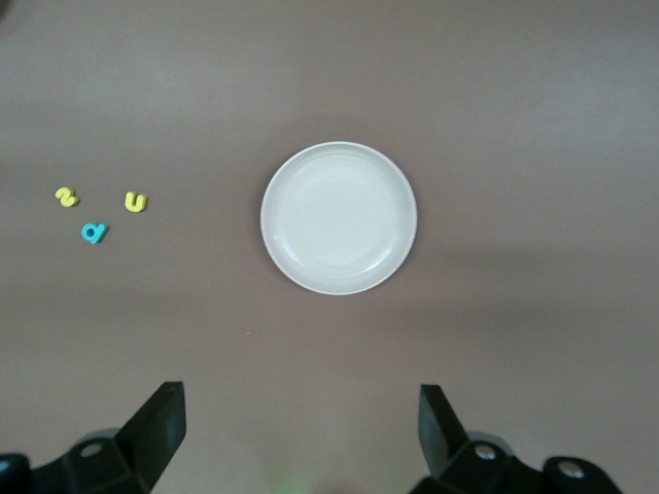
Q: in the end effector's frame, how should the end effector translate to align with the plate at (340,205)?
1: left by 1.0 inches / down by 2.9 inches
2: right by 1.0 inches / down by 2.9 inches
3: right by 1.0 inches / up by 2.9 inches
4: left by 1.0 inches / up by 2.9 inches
3
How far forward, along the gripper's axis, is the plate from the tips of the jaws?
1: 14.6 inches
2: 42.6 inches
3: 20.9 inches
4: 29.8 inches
1
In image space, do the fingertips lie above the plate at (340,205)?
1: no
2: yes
1
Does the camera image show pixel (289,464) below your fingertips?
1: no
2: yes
2
